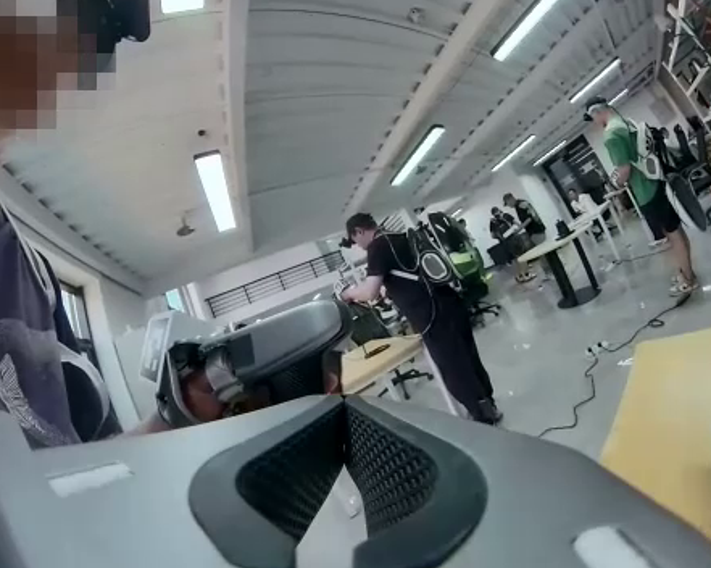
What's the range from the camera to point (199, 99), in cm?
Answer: 127.9 cm.
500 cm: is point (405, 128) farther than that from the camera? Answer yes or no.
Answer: No.
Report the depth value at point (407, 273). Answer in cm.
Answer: 131.0 cm.
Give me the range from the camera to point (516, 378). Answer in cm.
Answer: 178.9 cm.
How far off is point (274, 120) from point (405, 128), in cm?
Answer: 157.5 cm.
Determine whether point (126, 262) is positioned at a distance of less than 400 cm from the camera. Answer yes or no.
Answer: Yes.
